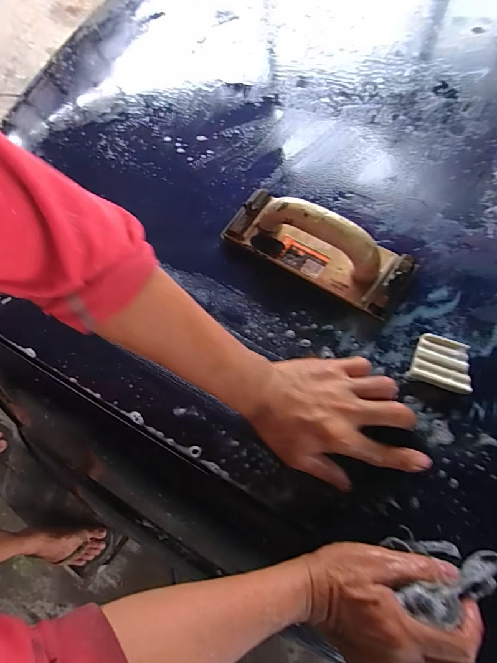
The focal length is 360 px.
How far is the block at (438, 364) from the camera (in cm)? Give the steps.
Edges: (405, 373), (471, 392)
Physical size ≈ 7.2 cm
Apparent size = √((471 − 405)² + (392 − 373)²) = 69 px
Distance = focal length × physical size ÷ apparent size = 360 × 7.2 ÷ 69 = 37.6 cm
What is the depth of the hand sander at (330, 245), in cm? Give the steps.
Edges: (241, 206), (401, 290)
Physical size ≈ 21.4 cm
Apparent size = √((401 − 241)² + (290 − 206)²) = 181 px
Distance = focal length × physical size ÷ apparent size = 360 × 21.4 ÷ 181 = 42.6 cm
